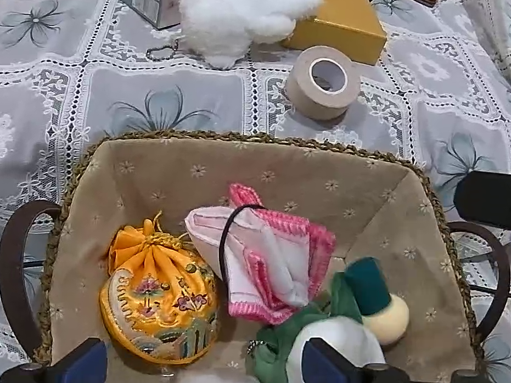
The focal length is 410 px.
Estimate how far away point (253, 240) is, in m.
0.219
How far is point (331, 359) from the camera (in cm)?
11.4
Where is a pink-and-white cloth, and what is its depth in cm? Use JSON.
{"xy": [271, 254], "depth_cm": 21.8}
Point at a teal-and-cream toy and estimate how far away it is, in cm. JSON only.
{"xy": [376, 302], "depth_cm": 23.6}
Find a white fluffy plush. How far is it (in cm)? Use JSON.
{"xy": [241, 16], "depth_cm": 25.1}
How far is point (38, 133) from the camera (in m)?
0.233
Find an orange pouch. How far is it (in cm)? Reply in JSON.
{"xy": [156, 307], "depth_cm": 21.8}
